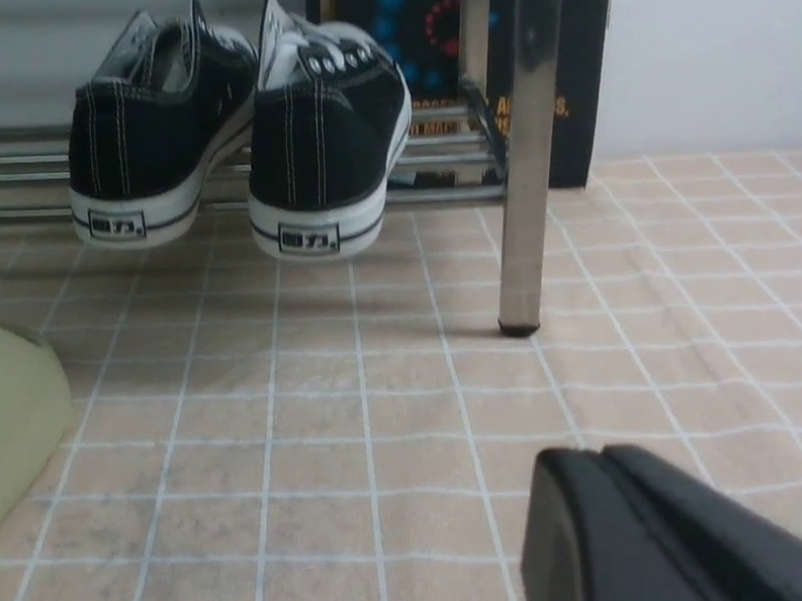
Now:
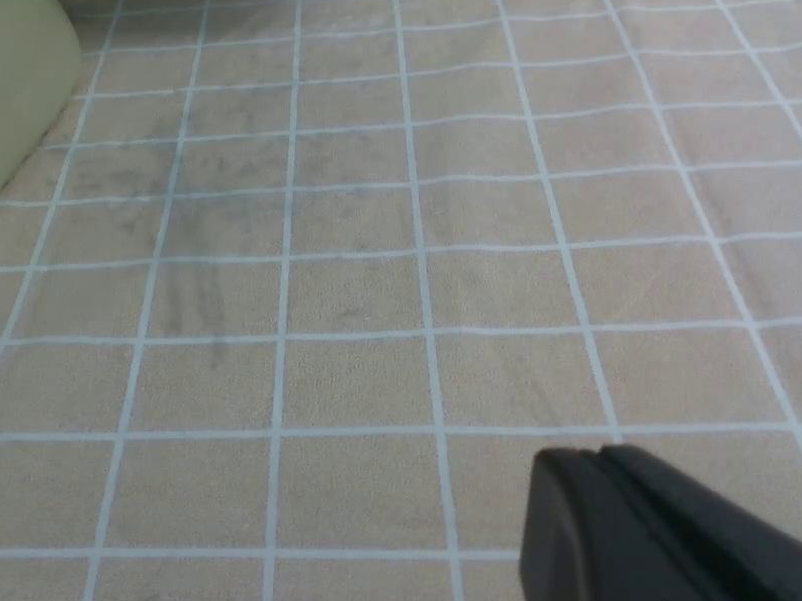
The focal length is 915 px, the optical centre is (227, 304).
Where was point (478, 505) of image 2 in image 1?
out of view
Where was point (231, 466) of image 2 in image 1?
out of view
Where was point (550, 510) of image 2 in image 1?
on the gripper
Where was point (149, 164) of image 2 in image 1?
[128, 521]
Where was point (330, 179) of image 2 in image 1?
[300, 549]
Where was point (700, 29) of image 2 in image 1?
[635, 412]
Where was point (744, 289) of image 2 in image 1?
out of view
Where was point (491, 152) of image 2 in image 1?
[450, 528]
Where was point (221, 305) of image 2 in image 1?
out of view
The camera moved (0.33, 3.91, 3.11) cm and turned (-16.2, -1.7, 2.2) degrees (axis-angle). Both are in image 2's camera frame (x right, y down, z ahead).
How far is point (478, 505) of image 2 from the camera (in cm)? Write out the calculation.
In image 1: out of view, so can't triangulate
Estimated depth: about 25.2 cm
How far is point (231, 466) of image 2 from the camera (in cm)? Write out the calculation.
In image 1: out of view, so can't triangulate
Estimated depth: about 27.1 cm
